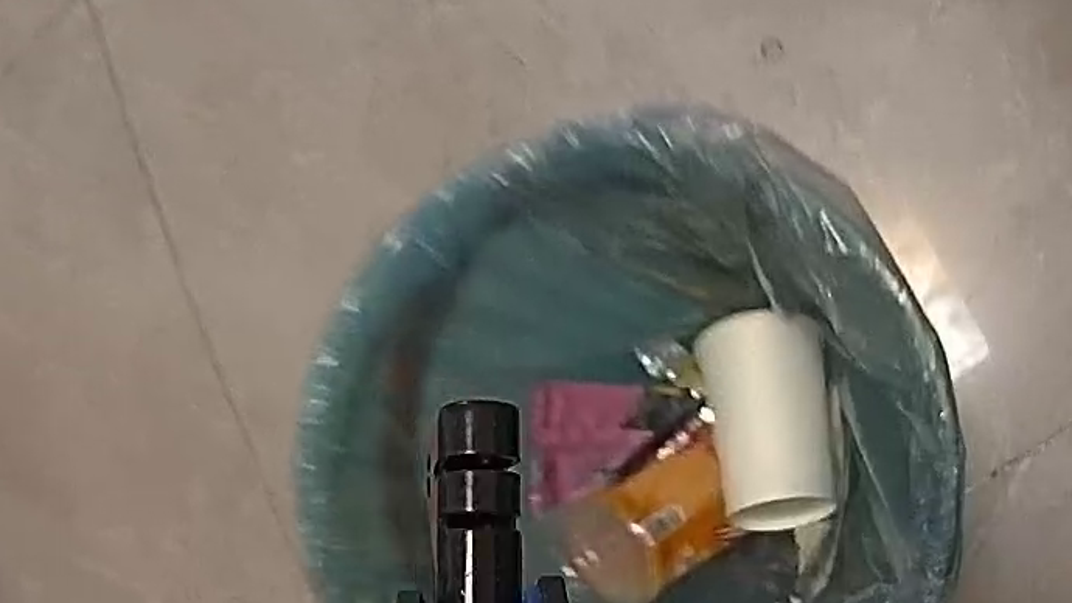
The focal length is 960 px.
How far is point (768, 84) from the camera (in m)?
0.544
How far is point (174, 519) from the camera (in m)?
0.746
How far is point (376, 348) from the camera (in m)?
0.354
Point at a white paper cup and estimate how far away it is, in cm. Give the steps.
Pixel: (763, 372)
Endpoints: (754, 312), (780, 531)
Apparent size = √((780 - 754)² + (531 - 312)²) = 221 px
True size ≈ 9.8 cm
Depth = focal length · true size / apparent size = 960 · 9.8 / 221 = 42.6 cm
